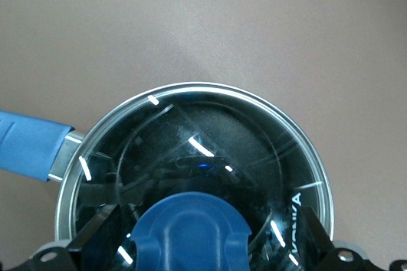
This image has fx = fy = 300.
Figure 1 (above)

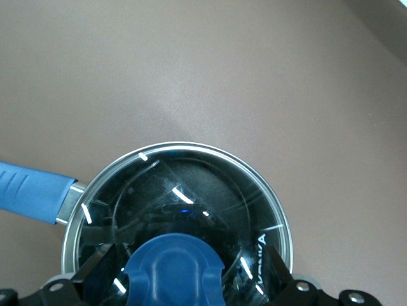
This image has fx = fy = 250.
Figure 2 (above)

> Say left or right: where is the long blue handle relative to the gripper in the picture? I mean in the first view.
left
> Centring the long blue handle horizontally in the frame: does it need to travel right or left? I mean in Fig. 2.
right
